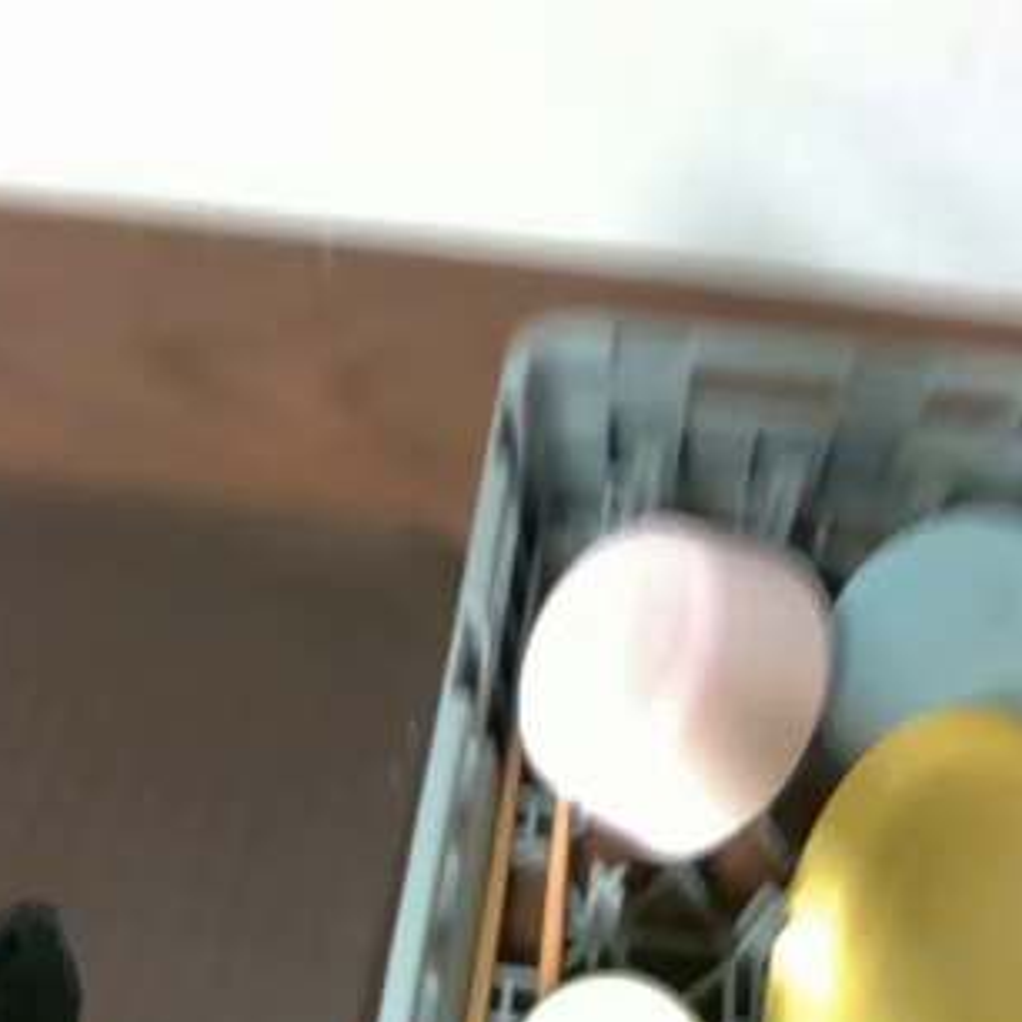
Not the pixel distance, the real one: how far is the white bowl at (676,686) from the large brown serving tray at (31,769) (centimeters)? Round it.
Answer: approximately 28 cm
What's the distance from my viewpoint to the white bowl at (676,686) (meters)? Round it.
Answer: approximately 0.34 m
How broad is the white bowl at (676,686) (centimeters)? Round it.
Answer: approximately 11 cm
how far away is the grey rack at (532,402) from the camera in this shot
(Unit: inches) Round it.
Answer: approximately 17 in
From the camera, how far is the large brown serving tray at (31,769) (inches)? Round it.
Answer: approximately 17 in
